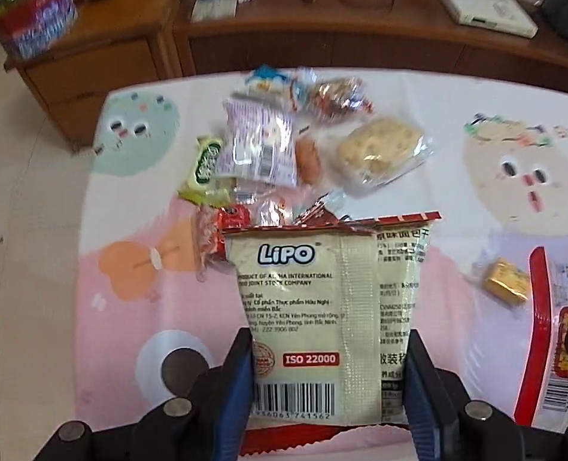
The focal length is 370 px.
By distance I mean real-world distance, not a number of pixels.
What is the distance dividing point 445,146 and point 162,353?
1.096 ft

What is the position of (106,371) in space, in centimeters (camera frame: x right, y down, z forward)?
(-15.2, 11.5, 26.7)

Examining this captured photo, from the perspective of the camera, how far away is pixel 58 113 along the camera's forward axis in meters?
0.961

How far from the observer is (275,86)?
355 mm

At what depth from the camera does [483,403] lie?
0.069 meters

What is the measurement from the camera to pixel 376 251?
102 mm

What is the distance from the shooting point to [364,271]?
10.2cm

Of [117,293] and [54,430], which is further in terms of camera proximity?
[54,430]

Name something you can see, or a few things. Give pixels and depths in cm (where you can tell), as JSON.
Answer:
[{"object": "white box", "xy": [483, 6], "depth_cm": 92.4}, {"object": "cream Lipo packet", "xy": [325, 314], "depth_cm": 10.3}, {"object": "wooden sideboard", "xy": [384, 15], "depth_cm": 91.7}, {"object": "red tin", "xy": [33, 15]}, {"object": "cartoon-print table", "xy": [535, 176], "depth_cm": 34.0}]

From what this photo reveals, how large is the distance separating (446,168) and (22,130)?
5.228 feet

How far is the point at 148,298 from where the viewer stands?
29.2cm

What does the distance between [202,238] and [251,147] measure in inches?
3.45

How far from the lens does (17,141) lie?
1204mm

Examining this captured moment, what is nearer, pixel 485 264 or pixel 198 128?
pixel 485 264

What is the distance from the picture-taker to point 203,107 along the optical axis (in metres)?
0.373

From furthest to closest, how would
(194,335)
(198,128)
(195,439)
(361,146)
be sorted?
(198,128), (361,146), (194,335), (195,439)

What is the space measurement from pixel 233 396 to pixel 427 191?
0.299 m

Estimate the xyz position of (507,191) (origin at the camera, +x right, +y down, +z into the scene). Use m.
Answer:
(0.231, -0.043, 0.331)
